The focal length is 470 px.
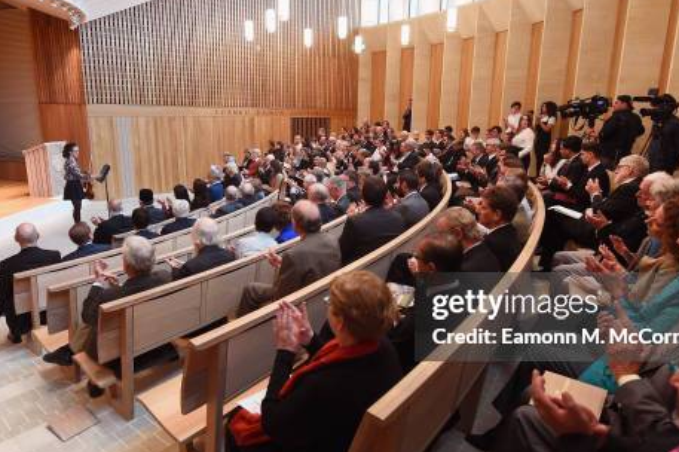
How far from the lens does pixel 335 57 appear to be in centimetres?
1594

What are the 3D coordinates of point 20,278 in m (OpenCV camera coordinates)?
(-2.37, 0.39, 3.44)

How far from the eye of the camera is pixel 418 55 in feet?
44.2

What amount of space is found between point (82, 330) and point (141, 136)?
10024 mm

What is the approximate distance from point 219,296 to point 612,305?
230cm

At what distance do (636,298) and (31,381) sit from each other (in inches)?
149

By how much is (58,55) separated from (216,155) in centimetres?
447

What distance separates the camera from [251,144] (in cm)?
1422

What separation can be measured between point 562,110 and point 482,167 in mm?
1329

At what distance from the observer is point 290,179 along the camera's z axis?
793 cm

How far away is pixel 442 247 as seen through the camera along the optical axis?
2.19 meters

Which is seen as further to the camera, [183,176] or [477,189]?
[183,176]

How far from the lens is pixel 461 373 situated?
6.45 feet

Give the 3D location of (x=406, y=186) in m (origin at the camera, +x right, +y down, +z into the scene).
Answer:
(0.69, -0.41, 4.85)

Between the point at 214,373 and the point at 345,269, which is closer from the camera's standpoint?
the point at 214,373

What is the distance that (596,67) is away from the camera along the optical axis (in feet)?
23.8

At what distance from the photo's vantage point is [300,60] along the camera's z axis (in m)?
15.2

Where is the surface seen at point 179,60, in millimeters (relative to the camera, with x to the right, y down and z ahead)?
(-4311, -4452, 12402)

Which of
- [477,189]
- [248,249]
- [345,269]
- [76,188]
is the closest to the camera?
[345,269]

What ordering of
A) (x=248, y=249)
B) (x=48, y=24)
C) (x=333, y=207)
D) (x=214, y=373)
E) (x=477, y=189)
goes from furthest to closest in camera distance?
(x=48, y=24) > (x=477, y=189) > (x=333, y=207) > (x=248, y=249) > (x=214, y=373)

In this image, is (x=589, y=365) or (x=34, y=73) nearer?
(x=589, y=365)

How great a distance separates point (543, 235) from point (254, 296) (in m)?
2.74

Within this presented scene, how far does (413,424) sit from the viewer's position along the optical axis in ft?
5.45
